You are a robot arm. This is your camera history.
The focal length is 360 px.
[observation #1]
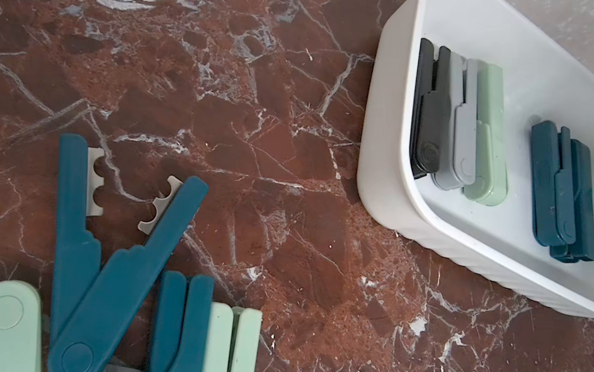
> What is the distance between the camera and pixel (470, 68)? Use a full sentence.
The scene depth at pixel (470, 68) is 0.436 meters.
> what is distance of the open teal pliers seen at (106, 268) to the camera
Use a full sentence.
Looking through the camera, the open teal pliers seen at (106, 268) are about 0.191 meters away.
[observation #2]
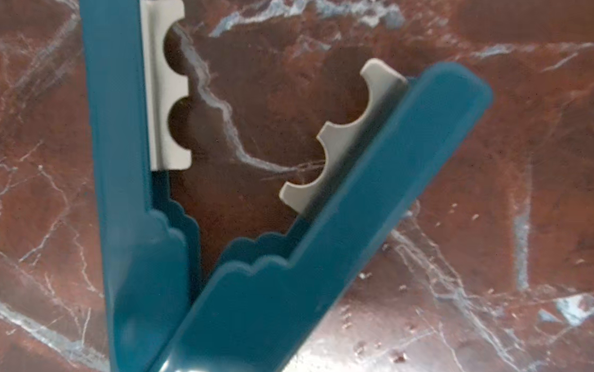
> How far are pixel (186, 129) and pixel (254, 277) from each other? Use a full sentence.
The 3D distance between pixel (186, 129) and pixel (254, 277) comes to 0.049 meters.
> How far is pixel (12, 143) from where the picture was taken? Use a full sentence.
Along the camera's viewing axis, pixel (12, 143) is 0.104 meters out.
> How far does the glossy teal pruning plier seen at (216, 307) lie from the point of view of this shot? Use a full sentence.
In this image, the depth of the glossy teal pruning plier seen at (216, 307) is roughly 0.091 meters.
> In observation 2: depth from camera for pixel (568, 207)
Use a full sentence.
From where the picture was taken, pixel (568, 207) is about 0.124 meters away.
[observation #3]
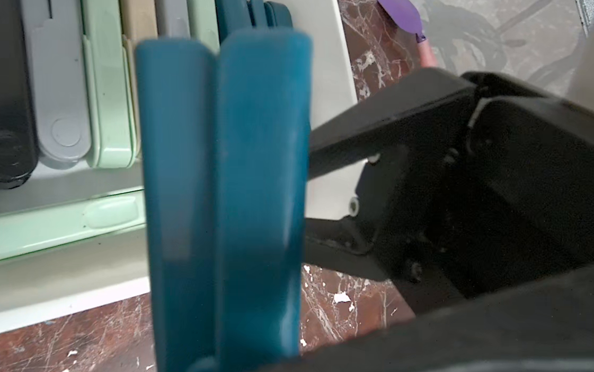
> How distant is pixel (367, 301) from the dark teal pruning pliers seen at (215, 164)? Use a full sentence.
In the real scene, the dark teal pruning pliers seen at (215, 164) and pixel (367, 301) are separated by 0.407 meters, point to point.
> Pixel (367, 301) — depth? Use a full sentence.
The scene depth at pixel (367, 301) is 0.438 meters.
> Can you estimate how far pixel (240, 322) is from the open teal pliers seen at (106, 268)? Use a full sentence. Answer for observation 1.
In the real scene, the open teal pliers seen at (106, 268) and pixel (240, 322) are separated by 0.093 meters, point to point.
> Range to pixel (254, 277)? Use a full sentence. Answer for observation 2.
The z-distance from the camera to pixel (254, 277) is 0.091 meters.
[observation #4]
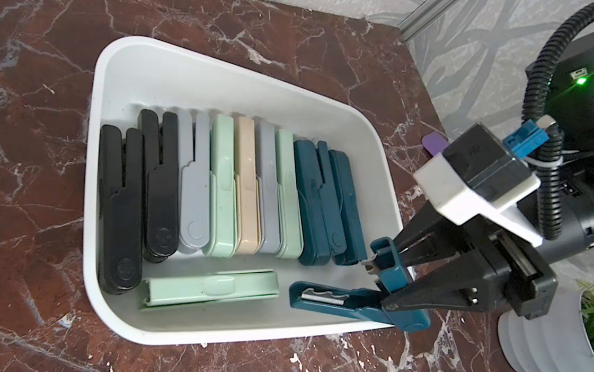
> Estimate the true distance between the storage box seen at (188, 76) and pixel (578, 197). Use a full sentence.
The real-world distance between the storage box seen at (188, 76) and pixel (578, 197) is approximately 0.323 meters.
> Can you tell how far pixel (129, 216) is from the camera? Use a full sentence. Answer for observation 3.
Looking through the camera, pixel (129, 216) is about 0.209 meters away.
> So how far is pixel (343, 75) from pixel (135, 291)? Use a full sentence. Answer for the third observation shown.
From pixel (343, 75) to pixel (135, 291) it is 0.270 meters.
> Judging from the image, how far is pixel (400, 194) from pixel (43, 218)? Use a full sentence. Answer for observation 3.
The real-world distance between pixel (400, 194) and pixel (43, 218) is approximately 0.176 meters.
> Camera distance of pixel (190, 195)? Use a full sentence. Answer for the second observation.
Pixel (190, 195) sits 0.113 meters from the camera.
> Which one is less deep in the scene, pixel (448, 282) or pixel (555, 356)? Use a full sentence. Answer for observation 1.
Between pixel (555, 356) and pixel (448, 282), the nearer to the camera turns out to be pixel (448, 282).
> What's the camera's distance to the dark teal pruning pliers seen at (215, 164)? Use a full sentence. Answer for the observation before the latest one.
The depth of the dark teal pruning pliers seen at (215, 164) is 0.064 meters.
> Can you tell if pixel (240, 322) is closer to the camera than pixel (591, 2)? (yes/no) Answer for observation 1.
yes
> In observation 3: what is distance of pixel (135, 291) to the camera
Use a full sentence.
Looking through the camera, pixel (135, 291) is about 0.170 meters away.
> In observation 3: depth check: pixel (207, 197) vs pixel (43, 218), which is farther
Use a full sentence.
Between pixel (43, 218) and pixel (207, 197), the one that lies farther from the camera is pixel (43, 218).
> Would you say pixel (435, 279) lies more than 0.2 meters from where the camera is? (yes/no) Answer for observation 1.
yes
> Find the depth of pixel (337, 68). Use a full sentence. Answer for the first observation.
Pixel (337, 68) has a depth from the camera of 0.371 meters.
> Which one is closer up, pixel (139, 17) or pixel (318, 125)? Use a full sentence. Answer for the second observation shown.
For pixel (139, 17) versus pixel (318, 125), closer to the camera is pixel (139, 17).
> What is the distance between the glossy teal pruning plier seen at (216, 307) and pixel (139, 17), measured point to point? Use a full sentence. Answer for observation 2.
The straight-line distance between the glossy teal pruning plier seen at (216, 307) and pixel (139, 17) is 0.073 meters.
